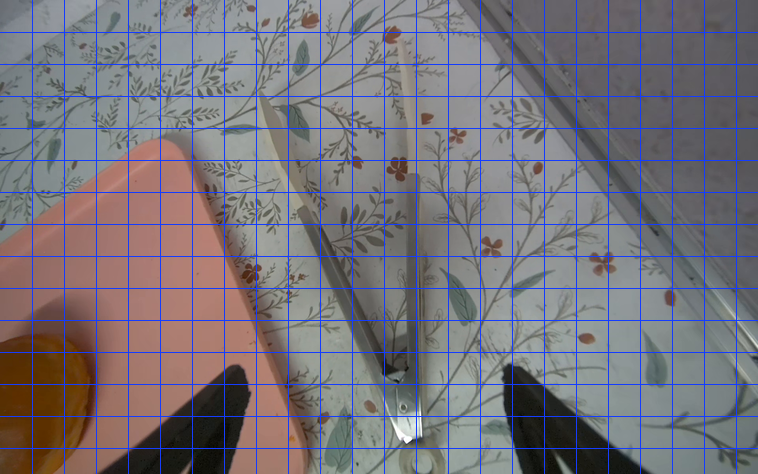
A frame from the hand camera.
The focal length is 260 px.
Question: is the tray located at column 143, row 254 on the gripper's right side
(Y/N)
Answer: N

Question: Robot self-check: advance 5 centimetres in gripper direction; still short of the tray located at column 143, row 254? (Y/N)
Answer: Y

